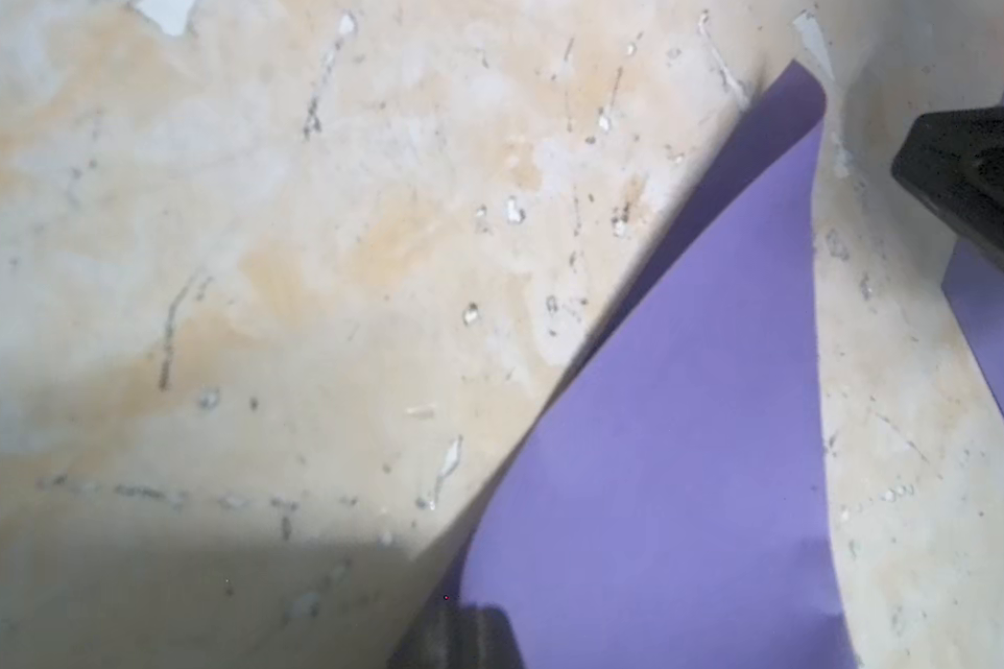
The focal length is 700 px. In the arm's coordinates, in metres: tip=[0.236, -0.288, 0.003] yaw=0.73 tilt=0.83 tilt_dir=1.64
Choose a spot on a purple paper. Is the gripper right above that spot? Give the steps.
Purple paper: at (651, 562)
Going straight down, the gripper lands at: (468, 637)
Offset right in the image: about 0.036 m
Offset up in the image: about 0.004 m
Image right, in the arm's axes = (cos(yaw), sin(yaw)) = (cos(0.73), sin(0.73)) = (0.745, 0.667)
Image up, in the arm's axes = (-sin(yaw), cos(yaw)) = (-0.667, 0.745)
Move = offset right * image right + offset up * image up = 0.036 * (0.745, 0.667) + 0.004 * (-0.667, 0.745) = (0.024, 0.027) m
New position = tip + move = (0.236, -0.288) + (0.024, 0.027) = (0.260, -0.261) m
Length of the move = sqrt(0.024^2 + 0.027^2) = 0.036 m
Lined up (within 0.02 m)? 0.036 >= 0.02, so no
